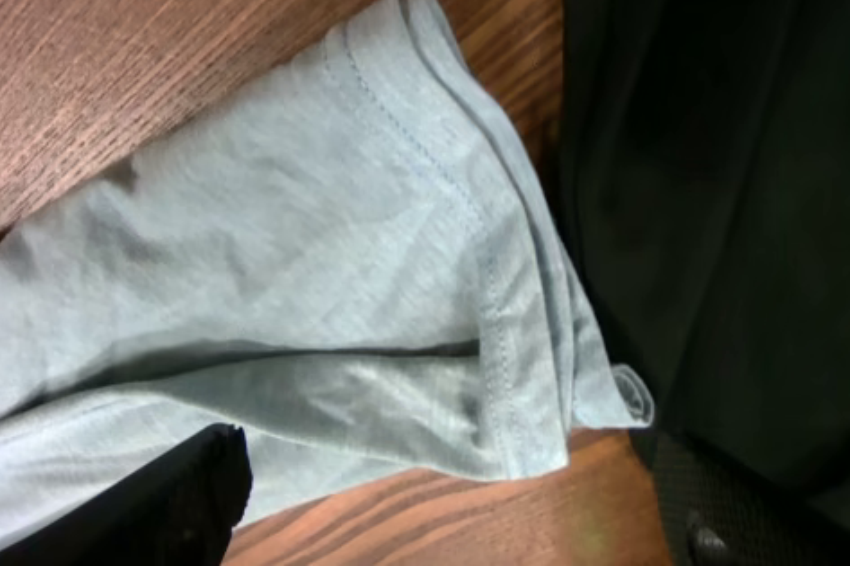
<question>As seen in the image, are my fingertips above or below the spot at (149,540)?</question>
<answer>above</answer>
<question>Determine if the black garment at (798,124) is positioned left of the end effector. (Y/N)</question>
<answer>N</answer>
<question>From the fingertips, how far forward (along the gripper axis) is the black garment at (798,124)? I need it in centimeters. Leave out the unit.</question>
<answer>8.1</answer>
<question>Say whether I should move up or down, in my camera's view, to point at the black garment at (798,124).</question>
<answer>up</answer>
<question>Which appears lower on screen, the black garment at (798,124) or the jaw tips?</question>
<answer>the jaw tips</answer>
